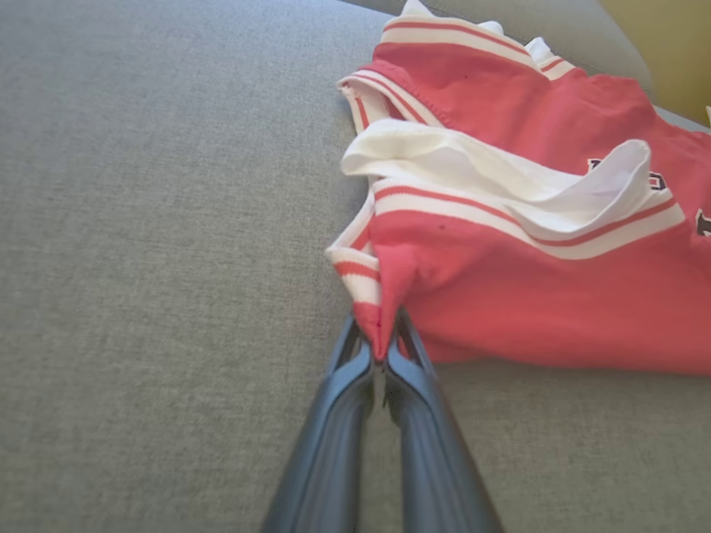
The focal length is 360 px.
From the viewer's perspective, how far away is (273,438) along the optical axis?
0.107 metres

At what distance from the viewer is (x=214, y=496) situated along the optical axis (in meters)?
0.098

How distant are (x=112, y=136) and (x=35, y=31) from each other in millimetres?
97

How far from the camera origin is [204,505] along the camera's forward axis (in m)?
0.097

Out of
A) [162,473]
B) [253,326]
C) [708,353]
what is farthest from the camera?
[708,353]

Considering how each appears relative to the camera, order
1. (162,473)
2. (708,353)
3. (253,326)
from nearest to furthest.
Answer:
1. (162,473)
2. (253,326)
3. (708,353)

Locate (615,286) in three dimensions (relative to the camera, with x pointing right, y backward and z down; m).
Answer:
(0.102, -0.135, 0.008)

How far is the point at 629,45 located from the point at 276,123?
0.700 m

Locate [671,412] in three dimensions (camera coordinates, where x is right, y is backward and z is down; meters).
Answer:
(0.130, -0.140, 0.061)

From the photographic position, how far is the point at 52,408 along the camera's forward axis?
0.326 ft

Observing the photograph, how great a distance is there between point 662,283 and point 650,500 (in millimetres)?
84

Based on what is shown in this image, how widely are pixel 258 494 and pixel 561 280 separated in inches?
4.65

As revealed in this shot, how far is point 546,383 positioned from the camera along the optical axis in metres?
0.134

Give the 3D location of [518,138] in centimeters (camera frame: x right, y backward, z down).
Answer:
(9.0, -19.3, -7.1)

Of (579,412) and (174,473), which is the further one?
(579,412)

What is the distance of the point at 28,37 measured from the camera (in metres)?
0.175

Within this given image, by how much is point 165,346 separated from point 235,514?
51 mm

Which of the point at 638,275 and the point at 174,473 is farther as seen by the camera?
the point at 638,275

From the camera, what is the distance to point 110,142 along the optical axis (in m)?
0.147

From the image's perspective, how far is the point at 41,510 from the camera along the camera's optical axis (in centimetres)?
8.9

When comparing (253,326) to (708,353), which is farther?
(708,353)

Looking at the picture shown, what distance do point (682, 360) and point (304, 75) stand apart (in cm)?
22.6

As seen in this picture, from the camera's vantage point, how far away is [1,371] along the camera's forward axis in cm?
10.1
